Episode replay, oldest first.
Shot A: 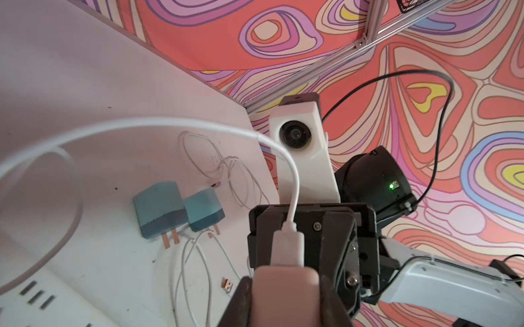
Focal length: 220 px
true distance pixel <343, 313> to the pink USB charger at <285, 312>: 20 millimeters
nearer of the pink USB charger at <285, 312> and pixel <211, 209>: the pink USB charger at <285, 312>
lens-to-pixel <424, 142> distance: 622 millimeters
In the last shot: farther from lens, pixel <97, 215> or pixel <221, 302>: pixel <221, 302>
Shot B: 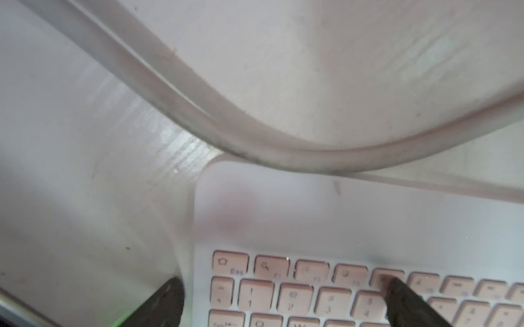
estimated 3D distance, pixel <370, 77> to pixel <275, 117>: 33 millimeters
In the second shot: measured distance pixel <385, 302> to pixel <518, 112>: 83 millimeters
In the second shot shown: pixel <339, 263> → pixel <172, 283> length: 67 millimeters
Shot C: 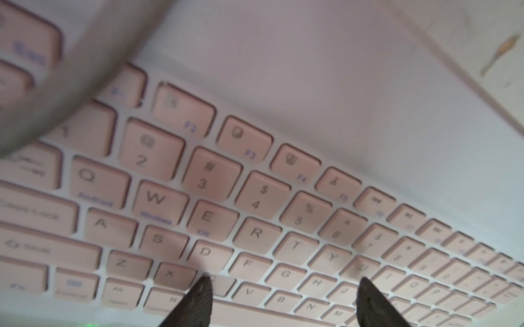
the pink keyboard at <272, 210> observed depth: 78 millimeters
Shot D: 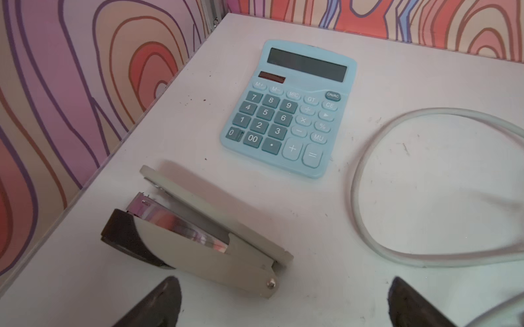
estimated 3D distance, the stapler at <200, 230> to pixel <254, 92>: 156 millimeters
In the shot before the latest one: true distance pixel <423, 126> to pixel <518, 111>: 31 millimeters
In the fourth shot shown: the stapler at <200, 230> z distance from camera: 177 millimeters
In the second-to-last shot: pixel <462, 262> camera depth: 96 millimeters
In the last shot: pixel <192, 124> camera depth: 270 millimeters
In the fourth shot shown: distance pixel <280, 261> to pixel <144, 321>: 97 millimeters
